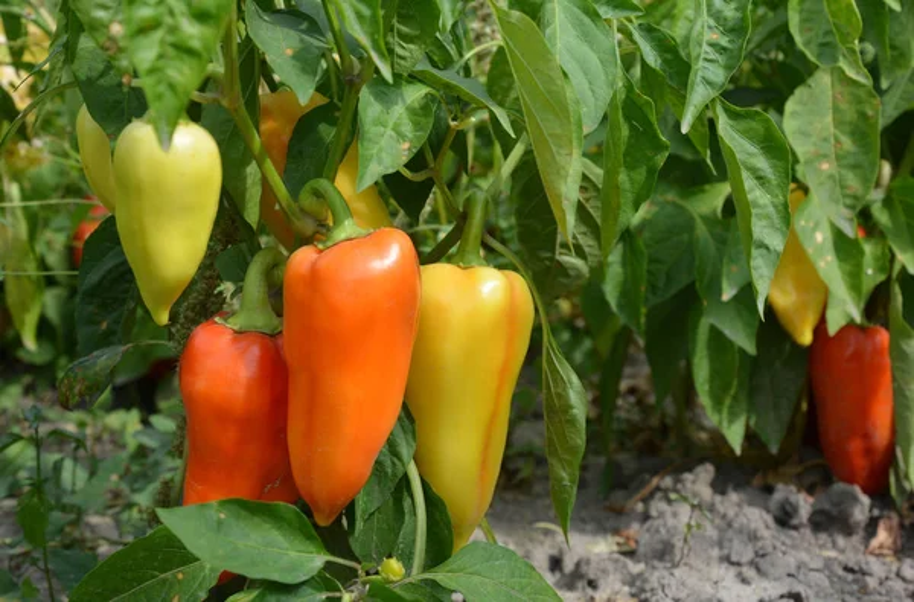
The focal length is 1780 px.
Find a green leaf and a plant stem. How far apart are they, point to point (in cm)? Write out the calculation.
Green leaf: at (757, 188), depth: about 80.5 cm
Plant stem: at (253, 137), depth: about 78.5 cm
Offset across the image: about 22.6 cm
Depth offset = 80.5 - 78.5 = 2.0 cm
Total distance = sqrt(offset across the image^2 + depth offset^2) = sqrt(22.6^2 + 2.0^2) = 22.7 cm
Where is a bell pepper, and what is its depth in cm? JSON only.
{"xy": [468, 374], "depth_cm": 83.1}
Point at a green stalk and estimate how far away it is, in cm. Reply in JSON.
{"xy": [418, 518], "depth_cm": 82.5}
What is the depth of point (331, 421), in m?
0.775
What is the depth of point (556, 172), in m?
0.747
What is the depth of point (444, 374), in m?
0.830
